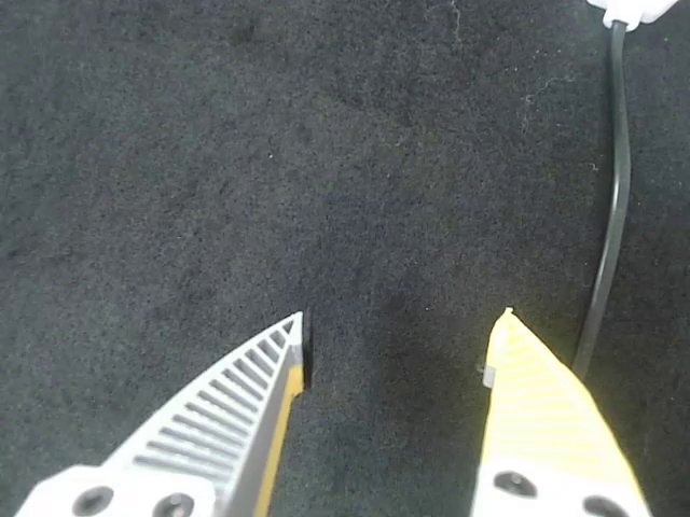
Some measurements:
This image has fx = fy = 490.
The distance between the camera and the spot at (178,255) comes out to 16.7cm.
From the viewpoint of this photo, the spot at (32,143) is 17.3cm away.
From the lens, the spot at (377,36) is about 17.7cm away.
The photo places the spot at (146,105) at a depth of 17.4cm.
